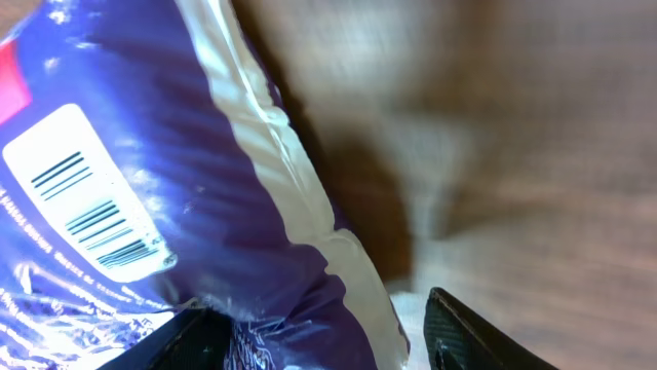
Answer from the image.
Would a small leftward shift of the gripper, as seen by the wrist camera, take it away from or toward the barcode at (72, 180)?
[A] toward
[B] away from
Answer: [A]
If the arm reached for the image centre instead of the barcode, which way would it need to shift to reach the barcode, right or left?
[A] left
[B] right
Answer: [A]
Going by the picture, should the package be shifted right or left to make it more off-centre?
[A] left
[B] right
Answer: [A]
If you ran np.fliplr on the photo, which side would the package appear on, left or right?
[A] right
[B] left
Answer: [A]
